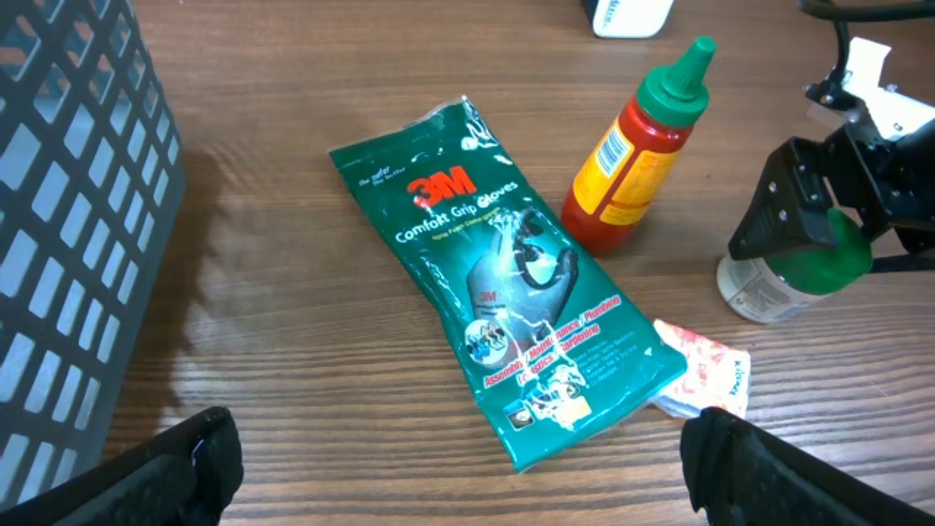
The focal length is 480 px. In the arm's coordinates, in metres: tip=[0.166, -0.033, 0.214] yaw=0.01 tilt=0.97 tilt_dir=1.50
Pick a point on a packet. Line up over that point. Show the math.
Packet: pixel (566, 358)
Spot straight below the gripper: (423, 497)
Offset right in the image ≈ 0.090 m
Offset up in the image ≈ 0.084 m
Image right, in the arm's axes = (cos(yaw), sin(yaw)) = (cos(0.01), sin(0.01)) = (1.000, 0.010)
Image up, in the arm's axes = (-sin(yaw), cos(yaw)) = (-0.010, 1.000)
Move = offset right × image right + offset up × image up = 0.090 × (1.000, 0.010) + 0.084 × (-0.010, 1.000) = (0.089, 0.085) m
Goal = tip + move = (0.166, -0.033) + (0.089, 0.085) = (0.255, 0.052) m
Length of the move = √(0.089² + 0.085²) = 0.123 m
Lined up already (within 0.02 m)? 0.123 ≥ 0.02, so no
